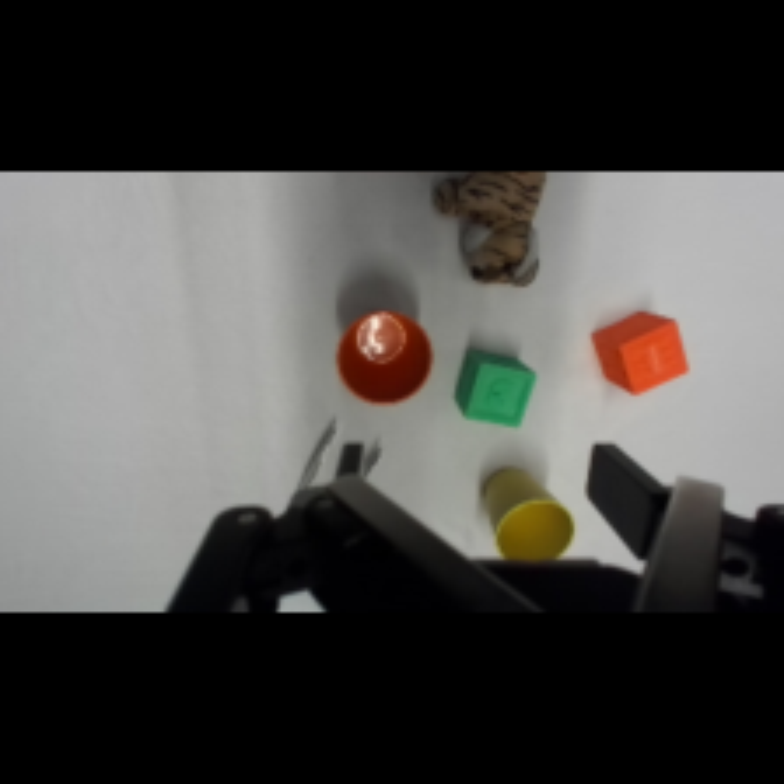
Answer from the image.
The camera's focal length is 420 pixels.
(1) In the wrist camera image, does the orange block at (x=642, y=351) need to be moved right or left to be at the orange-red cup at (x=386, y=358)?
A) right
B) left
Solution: B
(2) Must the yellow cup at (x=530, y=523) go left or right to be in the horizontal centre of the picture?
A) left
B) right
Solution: A
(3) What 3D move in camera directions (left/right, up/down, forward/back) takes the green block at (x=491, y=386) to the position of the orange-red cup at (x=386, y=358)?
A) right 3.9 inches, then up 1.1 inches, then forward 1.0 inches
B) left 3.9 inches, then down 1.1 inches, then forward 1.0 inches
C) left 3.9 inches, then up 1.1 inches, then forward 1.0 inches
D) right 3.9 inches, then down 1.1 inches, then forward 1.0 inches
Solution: C
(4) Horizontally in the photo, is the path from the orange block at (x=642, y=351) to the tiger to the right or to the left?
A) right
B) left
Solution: B
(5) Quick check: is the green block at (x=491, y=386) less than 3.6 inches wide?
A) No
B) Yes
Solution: B
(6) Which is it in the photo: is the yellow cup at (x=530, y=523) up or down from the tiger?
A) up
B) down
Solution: B
